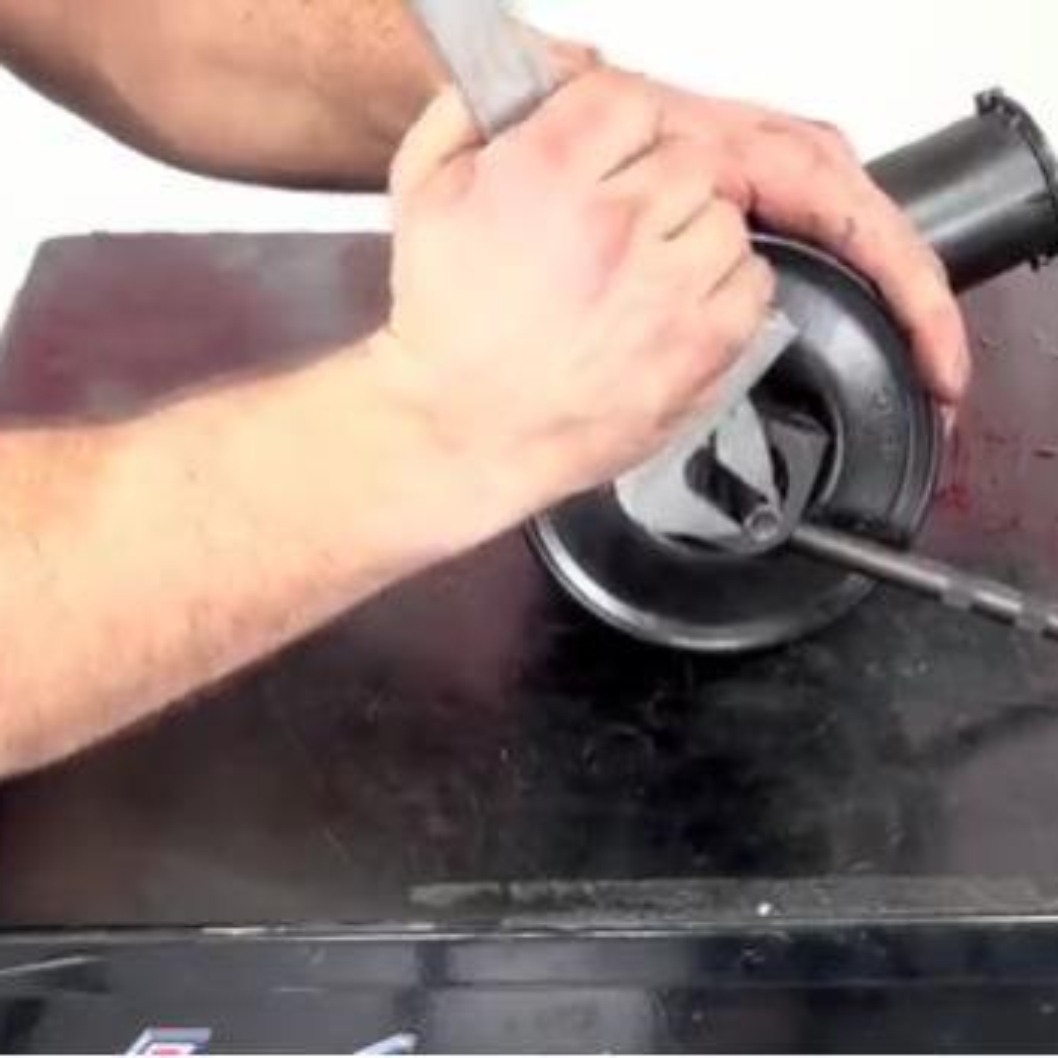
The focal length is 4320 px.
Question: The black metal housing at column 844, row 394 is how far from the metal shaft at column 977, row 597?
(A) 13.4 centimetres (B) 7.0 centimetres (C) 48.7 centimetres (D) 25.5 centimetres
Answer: (B) 7.0 centimetres

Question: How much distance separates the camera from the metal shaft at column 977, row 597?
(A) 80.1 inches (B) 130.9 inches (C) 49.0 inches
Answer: (C) 49.0 inches

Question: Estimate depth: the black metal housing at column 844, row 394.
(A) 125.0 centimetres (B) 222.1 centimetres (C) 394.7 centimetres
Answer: (A) 125.0 centimetres

